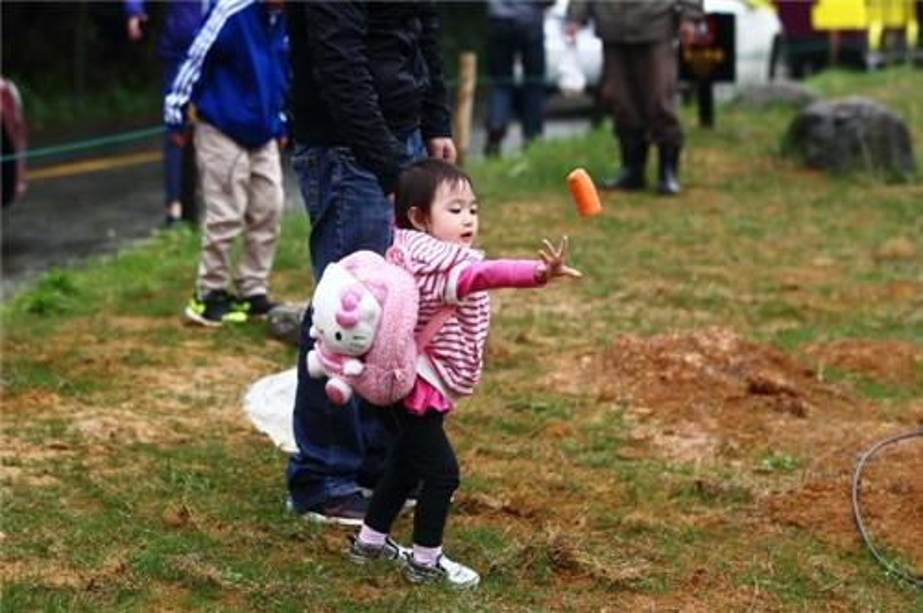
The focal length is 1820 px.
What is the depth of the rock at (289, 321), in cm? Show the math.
Endpoints: (266, 319), (303, 319)
Physical size ~ 16.5 cm
Size in the image = 303 - 266 = 37 px
Depth = focal length * physical size / size in the image = 1820 * 16.5 / 37 = 811.6 cm
